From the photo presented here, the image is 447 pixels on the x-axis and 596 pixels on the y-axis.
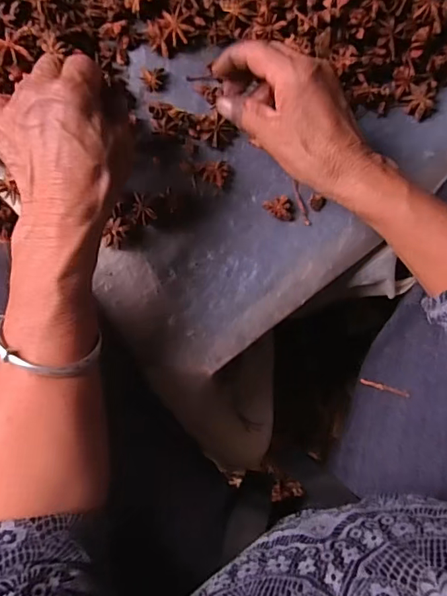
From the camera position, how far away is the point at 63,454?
1.014 feet

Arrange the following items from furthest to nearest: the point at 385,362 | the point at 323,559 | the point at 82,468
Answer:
the point at 385,362
the point at 82,468
the point at 323,559

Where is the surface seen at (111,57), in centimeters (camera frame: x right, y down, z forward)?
(-9.3, -20.0, 41.8)

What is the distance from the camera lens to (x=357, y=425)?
458 mm

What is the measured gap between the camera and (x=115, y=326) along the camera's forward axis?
40.0cm

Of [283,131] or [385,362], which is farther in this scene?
[385,362]

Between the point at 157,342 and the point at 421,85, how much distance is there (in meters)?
0.32

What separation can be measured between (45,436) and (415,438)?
0.951 feet

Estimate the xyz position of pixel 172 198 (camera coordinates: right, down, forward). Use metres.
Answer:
(-0.042, -0.081, 0.408)

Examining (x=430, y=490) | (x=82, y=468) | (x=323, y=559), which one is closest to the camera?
(x=323, y=559)

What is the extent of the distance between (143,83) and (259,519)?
37.8cm

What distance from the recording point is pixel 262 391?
1.759 feet

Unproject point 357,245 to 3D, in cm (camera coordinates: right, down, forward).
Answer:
(11.3, -4.4, 41.9)

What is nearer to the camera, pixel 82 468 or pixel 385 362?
pixel 82 468

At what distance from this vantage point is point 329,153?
324 millimetres

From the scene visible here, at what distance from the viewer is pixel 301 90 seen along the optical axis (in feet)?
1.04

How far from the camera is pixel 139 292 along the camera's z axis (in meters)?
0.40

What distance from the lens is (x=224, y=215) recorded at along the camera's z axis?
0.41 meters

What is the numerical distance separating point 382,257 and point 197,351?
0.18m

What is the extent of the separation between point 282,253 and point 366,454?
7.62 inches

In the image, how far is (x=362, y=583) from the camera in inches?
9.91

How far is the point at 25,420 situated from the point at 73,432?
0.03 meters

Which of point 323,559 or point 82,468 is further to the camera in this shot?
point 82,468
